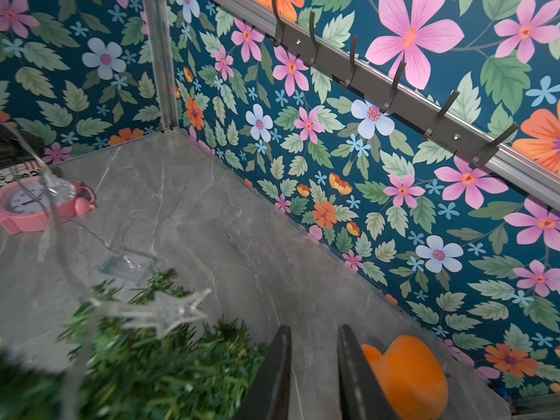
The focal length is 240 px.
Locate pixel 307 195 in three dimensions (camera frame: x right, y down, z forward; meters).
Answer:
(0.076, -0.035, 0.609)

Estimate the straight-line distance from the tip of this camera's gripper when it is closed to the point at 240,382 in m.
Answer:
0.11

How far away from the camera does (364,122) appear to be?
0.43 meters

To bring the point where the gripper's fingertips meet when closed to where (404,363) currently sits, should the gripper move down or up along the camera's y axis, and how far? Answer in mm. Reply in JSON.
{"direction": "down", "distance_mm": 208}

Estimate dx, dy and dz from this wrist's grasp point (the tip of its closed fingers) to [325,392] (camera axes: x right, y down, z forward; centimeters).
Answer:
(7.3, 26.4, 33.5)

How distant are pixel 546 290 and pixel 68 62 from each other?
1045 mm

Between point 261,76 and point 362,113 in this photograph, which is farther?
point 261,76

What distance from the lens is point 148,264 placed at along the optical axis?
52.5 centimetres

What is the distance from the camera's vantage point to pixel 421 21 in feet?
0.98

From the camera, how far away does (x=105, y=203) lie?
601 millimetres

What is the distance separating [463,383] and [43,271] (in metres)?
0.85

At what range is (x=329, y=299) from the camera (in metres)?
0.54

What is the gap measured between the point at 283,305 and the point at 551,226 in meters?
0.48

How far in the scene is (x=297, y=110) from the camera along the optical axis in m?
0.51

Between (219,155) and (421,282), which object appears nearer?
(421,282)

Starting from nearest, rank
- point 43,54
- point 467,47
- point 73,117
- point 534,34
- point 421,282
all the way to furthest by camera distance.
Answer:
point 534,34
point 467,47
point 421,282
point 43,54
point 73,117

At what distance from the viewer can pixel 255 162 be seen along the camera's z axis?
26.76 inches

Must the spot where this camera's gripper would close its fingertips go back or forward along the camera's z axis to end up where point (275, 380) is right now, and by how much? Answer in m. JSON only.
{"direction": "back", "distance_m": 0.023}

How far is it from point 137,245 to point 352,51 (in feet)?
1.78

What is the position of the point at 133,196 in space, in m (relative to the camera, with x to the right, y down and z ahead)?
(-0.355, -0.031, 0.628)

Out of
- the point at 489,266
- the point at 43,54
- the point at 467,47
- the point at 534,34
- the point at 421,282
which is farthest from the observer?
the point at 43,54

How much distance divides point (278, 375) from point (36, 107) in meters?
0.80

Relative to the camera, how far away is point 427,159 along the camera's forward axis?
1.252 feet

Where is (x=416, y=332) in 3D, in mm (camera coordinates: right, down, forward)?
(321, 266, 517)

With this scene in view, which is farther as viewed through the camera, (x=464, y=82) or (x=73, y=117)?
(x=73, y=117)

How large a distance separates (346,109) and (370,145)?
8.0 cm

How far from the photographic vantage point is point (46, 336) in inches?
16.76
